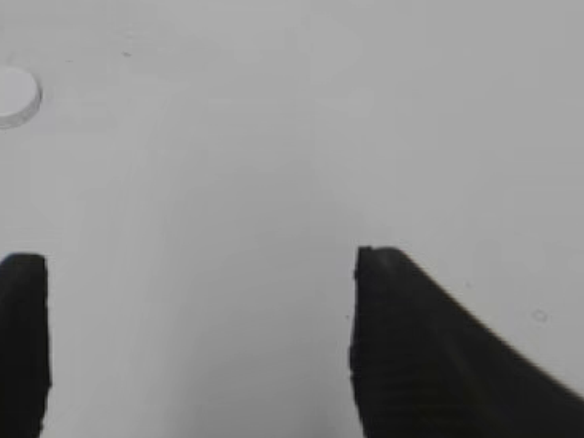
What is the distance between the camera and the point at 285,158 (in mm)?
426

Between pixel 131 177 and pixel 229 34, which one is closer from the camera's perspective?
pixel 131 177

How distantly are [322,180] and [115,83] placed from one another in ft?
0.439

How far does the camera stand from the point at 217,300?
37.8 centimetres

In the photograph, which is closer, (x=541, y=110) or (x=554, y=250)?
(x=554, y=250)

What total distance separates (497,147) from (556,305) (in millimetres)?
94

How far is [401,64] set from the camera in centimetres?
47.2

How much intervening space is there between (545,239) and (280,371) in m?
0.154

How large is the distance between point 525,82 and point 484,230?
0.112 m

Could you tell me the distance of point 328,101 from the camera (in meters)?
0.450

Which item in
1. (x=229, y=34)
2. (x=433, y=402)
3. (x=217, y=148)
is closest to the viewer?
(x=433, y=402)

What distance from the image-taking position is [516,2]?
0.509 metres

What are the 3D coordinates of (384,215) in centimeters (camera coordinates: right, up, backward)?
(4.7, 0.2, -41.2)

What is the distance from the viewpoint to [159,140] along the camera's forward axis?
1.390 feet

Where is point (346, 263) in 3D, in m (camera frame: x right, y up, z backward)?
(0.026, -0.022, -0.395)

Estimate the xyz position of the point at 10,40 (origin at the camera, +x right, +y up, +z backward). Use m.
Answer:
(-0.170, 0.107, -0.453)

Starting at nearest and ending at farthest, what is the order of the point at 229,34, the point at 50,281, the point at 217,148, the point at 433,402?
1. the point at 433,402
2. the point at 50,281
3. the point at 217,148
4. the point at 229,34

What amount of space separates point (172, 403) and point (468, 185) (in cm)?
19.3

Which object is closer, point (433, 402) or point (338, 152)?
point (433, 402)

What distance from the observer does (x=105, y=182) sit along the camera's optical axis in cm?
40.6

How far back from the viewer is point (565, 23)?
19.79 inches

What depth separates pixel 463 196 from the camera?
1.392ft

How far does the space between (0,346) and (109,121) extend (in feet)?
1.143
